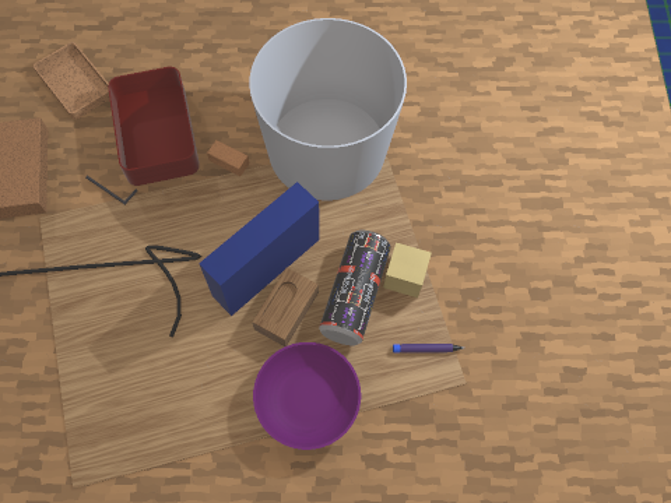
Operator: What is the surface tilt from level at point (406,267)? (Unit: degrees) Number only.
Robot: 0
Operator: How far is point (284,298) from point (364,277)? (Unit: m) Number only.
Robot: 0.100
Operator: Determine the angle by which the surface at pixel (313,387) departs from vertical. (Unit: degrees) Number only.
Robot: 90
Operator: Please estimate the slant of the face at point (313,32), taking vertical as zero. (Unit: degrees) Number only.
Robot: 4
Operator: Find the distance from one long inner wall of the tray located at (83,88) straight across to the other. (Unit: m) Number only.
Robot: 0.064
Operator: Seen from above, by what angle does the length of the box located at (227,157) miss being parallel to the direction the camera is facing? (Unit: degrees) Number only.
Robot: 63
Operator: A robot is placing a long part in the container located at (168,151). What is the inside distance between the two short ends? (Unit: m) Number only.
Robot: 0.146
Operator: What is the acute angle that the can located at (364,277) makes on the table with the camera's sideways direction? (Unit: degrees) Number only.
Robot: 73
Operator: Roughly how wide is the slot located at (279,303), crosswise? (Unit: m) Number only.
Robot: 0.022
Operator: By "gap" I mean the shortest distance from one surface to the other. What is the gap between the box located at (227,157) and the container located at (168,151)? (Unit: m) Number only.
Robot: 0.014
